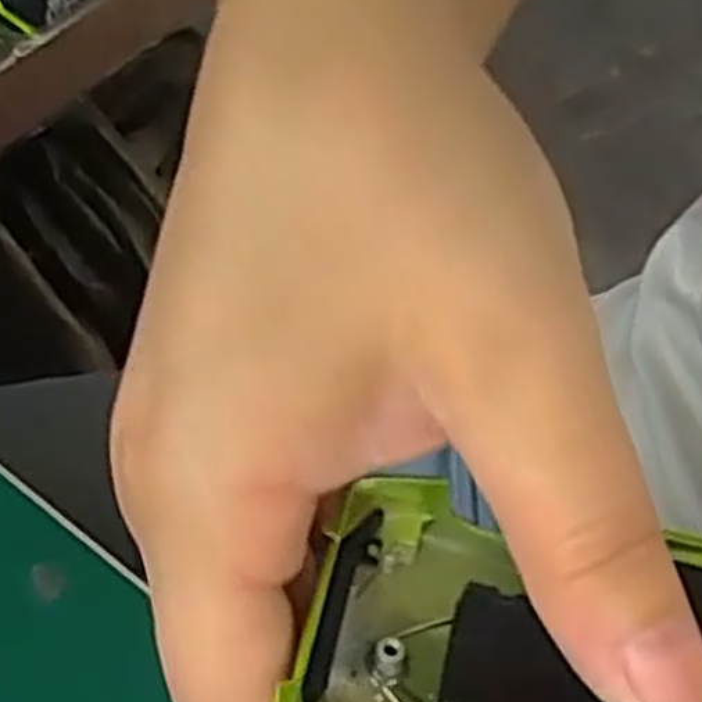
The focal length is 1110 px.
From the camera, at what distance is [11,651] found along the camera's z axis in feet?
0.671

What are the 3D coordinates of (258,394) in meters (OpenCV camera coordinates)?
(-0.012, 0.006, 0.147)

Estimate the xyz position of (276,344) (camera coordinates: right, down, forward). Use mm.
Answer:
(-10, -1, 147)

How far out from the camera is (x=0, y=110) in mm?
568

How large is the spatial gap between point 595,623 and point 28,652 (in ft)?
0.361

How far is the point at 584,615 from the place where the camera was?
15.2 centimetres

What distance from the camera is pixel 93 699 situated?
20.1 centimetres

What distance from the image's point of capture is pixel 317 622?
161 millimetres

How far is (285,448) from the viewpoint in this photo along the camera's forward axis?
0.149 metres

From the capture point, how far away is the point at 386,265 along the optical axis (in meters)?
0.147

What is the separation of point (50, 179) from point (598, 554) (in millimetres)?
728

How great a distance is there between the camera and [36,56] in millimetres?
566

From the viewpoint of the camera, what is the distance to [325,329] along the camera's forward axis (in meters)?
0.147

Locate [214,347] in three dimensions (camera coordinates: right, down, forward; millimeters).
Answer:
(-18, 0, 149)
